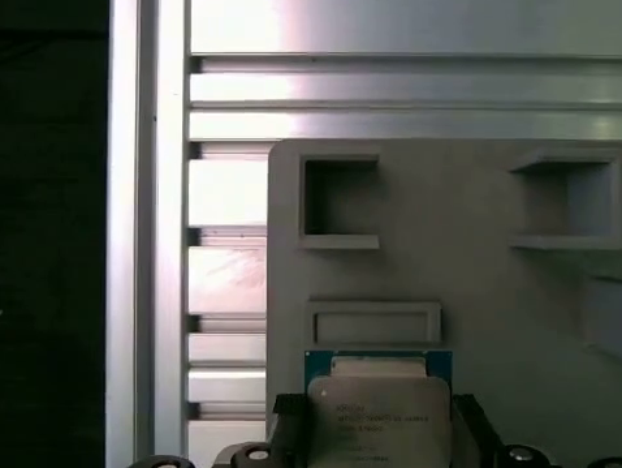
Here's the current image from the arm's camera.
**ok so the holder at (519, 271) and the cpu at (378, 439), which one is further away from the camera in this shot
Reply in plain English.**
Between the holder at (519, 271) and the cpu at (378, 439), the more distant from the lens is the holder.

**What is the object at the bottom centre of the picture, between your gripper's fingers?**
It is a computer processor with a metal lid and a blue-green circuit board edge.

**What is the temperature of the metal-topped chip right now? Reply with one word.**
Unknown

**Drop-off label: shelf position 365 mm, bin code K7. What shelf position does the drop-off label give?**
365 mm

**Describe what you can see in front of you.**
My gripper is at the bottom of the view, with a computer processor between its dark fingers. Beyond it is a grey plate with raised, frame-like holders, resting on a shiny grooved metal surface. The left edge of the view is very dark.

